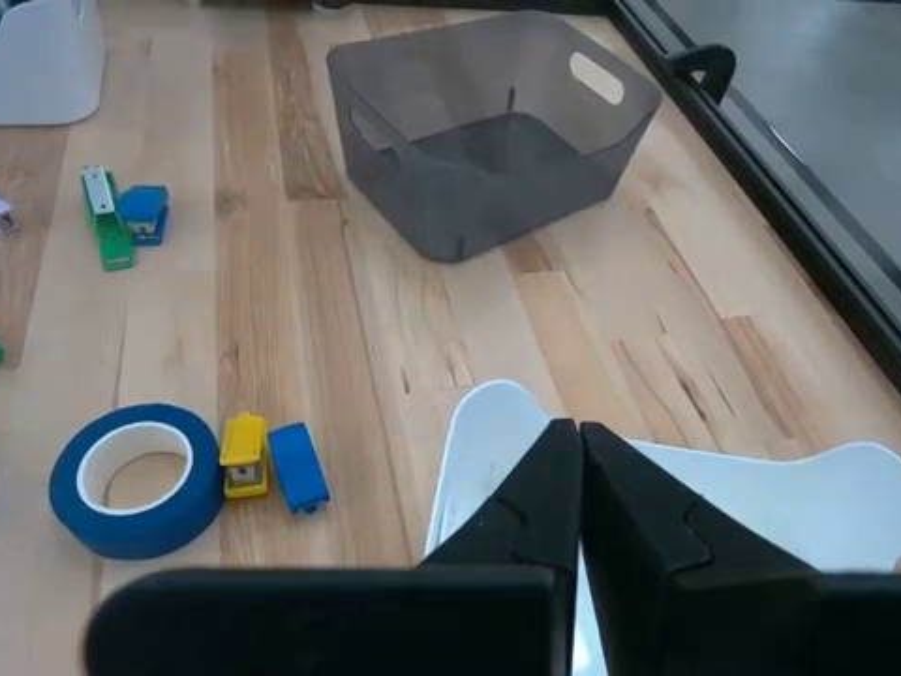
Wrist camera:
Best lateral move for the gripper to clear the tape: right.
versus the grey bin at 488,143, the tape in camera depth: closer
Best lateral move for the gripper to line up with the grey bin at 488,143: left.
